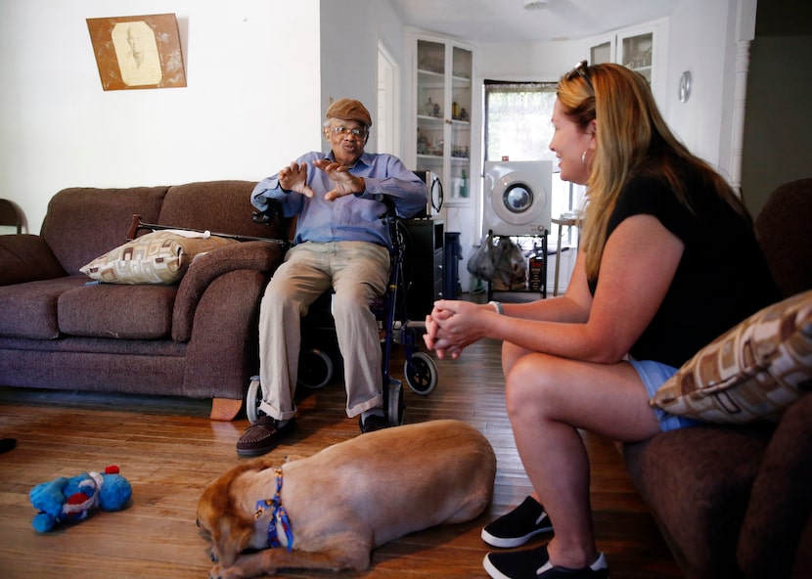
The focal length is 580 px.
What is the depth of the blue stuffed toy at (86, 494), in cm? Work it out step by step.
Opposite edges: (32, 520), (131, 489)
Physical size ≈ 27.8 cm
Size in pixels = √((131 − 32)² + (520 − 489)²) = 104 px
Distance from the camera = focal length × physical size / size in pixels = 580 × 27.8 / 104 = 155.0 cm
